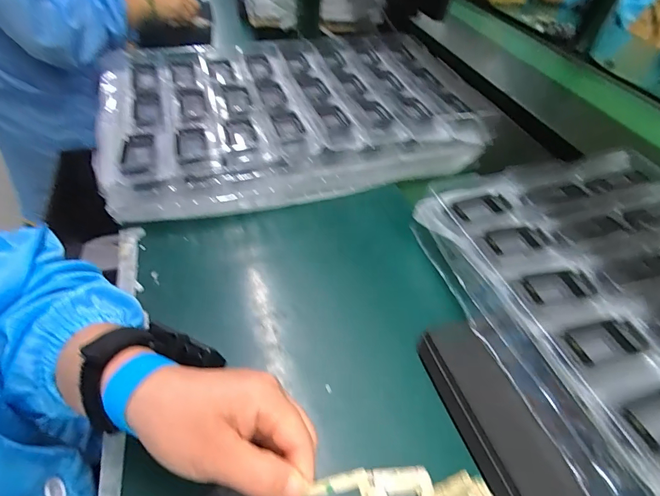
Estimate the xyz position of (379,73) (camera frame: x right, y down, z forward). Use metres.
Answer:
(0.079, -0.277, 0.637)

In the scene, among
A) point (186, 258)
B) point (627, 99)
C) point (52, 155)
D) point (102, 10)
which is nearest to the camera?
point (186, 258)

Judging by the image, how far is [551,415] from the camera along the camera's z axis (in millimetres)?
303

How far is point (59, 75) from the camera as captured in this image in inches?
30.63

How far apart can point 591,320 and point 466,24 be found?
83.8 cm

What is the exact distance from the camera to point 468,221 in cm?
42.1

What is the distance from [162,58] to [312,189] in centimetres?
30.8

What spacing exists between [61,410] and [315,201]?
1.138 ft

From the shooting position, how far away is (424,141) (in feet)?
1.749

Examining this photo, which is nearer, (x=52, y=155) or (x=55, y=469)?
(x=55, y=469)

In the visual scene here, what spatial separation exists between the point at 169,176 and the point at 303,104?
20.9cm

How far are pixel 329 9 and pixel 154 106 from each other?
19.03 inches

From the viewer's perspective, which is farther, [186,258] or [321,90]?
[321,90]

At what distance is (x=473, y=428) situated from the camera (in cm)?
30.6

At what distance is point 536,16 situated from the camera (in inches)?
44.90

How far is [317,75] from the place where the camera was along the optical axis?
0.609m

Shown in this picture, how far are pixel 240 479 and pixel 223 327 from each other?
0.796 ft

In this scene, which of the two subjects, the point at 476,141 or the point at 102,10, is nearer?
the point at 476,141

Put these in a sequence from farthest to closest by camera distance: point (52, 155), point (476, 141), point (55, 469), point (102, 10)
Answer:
point (52, 155) > point (102, 10) > point (476, 141) > point (55, 469)

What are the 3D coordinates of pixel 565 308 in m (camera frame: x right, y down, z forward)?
(0.206, 0.053, 0.348)

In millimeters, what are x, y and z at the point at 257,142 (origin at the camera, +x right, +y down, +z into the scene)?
(-88, -127, 484)

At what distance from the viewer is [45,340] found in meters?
0.264

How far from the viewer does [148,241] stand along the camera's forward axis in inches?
18.52
